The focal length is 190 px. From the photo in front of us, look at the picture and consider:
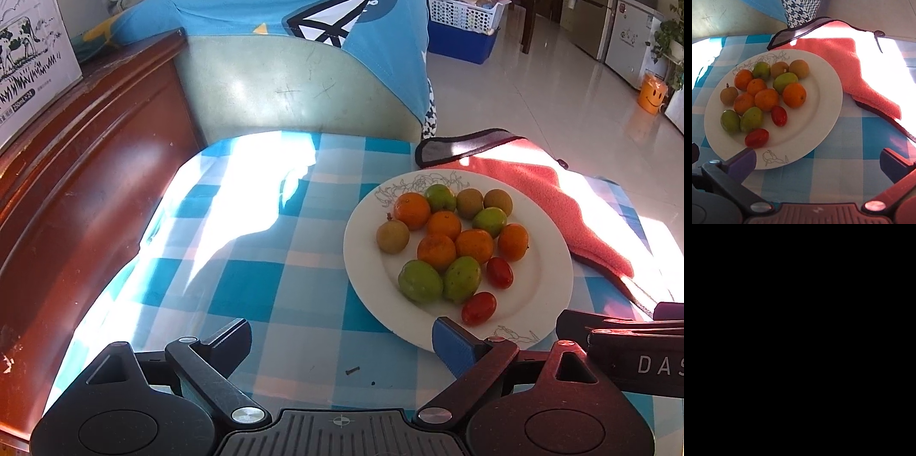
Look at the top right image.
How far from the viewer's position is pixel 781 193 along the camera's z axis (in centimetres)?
20.5

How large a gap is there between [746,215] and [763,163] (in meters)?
0.159

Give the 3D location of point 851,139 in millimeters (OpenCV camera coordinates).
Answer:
(56, 33, 228)

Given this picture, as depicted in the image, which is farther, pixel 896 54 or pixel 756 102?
pixel 896 54

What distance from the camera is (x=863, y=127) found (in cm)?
23.4

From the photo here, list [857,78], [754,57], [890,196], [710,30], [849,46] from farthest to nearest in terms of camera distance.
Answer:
[710,30] → [754,57] → [849,46] → [857,78] → [890,196]

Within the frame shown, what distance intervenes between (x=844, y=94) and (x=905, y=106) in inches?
3.36

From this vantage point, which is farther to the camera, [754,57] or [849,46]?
[754,57]

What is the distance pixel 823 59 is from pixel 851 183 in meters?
0.183

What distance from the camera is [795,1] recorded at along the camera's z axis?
0.415m

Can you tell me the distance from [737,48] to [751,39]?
3.5cm

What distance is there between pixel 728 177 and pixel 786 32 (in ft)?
1.111

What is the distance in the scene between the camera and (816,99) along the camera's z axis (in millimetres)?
257

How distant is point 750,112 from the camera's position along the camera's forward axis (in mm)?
235

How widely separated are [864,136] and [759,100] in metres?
0.138

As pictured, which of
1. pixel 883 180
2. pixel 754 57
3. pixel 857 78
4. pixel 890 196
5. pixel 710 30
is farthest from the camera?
pixel 710 30

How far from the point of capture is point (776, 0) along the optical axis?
0.338 m

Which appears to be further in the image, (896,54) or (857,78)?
(896,54)

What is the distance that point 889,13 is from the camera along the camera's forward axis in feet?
2.951

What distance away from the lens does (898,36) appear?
790 mm

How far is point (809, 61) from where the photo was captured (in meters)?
0.294

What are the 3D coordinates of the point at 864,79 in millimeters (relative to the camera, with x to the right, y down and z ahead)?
(78, -42, 242)

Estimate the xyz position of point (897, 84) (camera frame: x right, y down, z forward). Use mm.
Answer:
(115, -33, 218)
